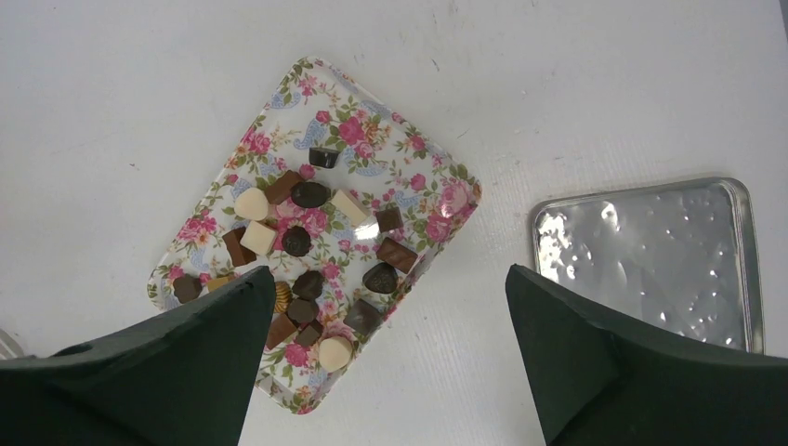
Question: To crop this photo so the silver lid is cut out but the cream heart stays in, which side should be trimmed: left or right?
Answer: right

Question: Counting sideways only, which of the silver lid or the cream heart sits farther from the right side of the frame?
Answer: the cream heart

